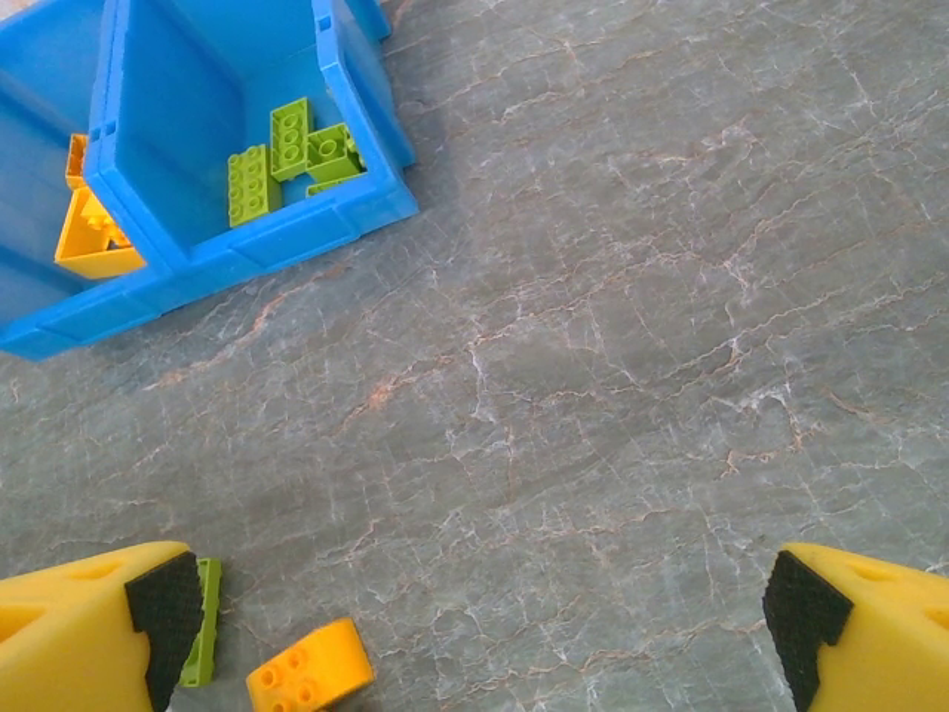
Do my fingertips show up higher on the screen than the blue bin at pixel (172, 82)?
no
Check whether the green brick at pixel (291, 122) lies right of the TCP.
no
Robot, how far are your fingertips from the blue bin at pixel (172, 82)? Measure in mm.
428 millimetres
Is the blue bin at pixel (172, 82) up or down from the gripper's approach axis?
up
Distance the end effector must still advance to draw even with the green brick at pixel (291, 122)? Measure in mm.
396 millimetres
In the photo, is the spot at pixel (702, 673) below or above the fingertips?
below
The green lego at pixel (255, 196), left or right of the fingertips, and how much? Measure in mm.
left: 156 millimetres
